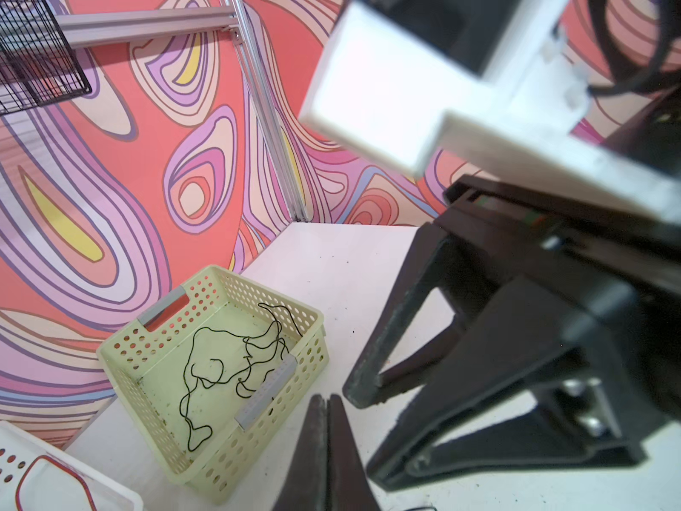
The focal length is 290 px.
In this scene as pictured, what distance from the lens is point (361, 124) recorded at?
58 mm

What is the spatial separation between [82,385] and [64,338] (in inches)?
3.11

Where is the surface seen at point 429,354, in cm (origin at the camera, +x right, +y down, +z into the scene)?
(4.1, 4.3, 13.6)

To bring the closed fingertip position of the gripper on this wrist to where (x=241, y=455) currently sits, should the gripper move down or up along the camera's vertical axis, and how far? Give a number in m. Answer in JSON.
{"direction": "down", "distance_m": 0.146}

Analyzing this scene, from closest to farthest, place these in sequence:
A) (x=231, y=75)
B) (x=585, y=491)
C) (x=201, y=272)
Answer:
(x=585, y=491)
(x=201, y=272)
(x=231, y=75)

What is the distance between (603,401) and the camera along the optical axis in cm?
7.7

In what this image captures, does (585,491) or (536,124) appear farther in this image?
(585,491)

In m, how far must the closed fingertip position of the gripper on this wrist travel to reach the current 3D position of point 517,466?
0.065

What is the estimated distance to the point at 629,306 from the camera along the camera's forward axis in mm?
65

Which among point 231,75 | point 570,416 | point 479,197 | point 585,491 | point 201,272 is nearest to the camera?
point 570,416

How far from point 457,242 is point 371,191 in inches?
23.80

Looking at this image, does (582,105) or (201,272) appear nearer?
(582,105)

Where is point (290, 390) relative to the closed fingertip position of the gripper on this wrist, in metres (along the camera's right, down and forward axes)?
(-0.055, 0.101, 0.245)

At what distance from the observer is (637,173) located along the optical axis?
68mm

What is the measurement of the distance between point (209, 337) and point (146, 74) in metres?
0.446

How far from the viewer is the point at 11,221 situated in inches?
13.92

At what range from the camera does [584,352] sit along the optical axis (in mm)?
68

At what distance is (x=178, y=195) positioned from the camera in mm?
543

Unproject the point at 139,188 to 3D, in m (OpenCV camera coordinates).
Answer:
(-0.357, -0.111, 0.483)

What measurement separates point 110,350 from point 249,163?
0.458 m

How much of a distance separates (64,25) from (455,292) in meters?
0.558

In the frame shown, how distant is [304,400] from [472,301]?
30.3 cm

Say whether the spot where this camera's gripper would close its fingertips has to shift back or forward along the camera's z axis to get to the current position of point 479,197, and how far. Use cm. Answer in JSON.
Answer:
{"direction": "forward", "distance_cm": 2.2}

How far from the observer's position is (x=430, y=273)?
11.6cm

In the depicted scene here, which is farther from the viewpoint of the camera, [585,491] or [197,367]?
[197,367]

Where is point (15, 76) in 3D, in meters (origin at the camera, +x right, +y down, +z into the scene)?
(-0.411, -0.211, 0.331)

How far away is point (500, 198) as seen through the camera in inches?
4.29
